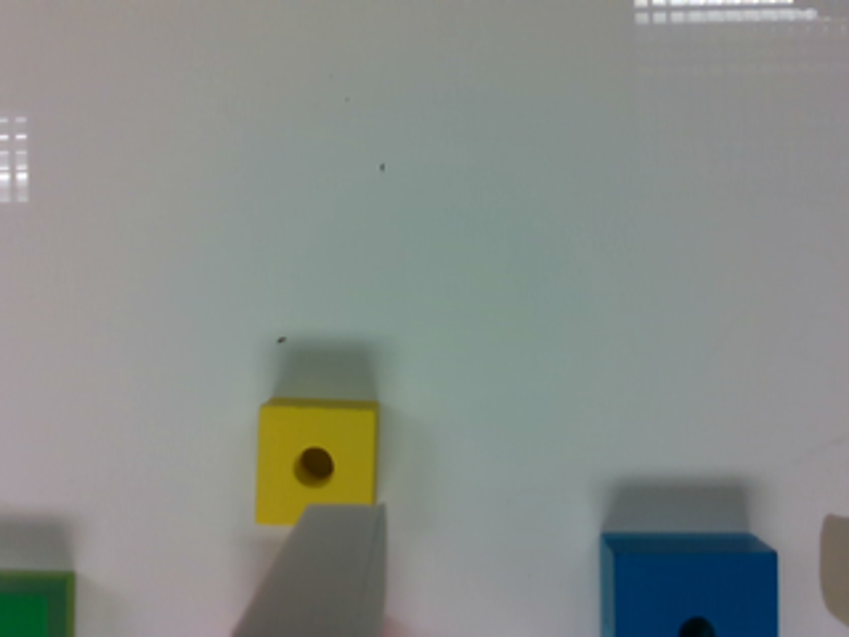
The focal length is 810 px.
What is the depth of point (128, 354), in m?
0.37
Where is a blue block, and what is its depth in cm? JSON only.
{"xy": [669, 585], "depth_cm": 33.1}
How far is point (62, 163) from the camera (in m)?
0.37
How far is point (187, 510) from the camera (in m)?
0.37
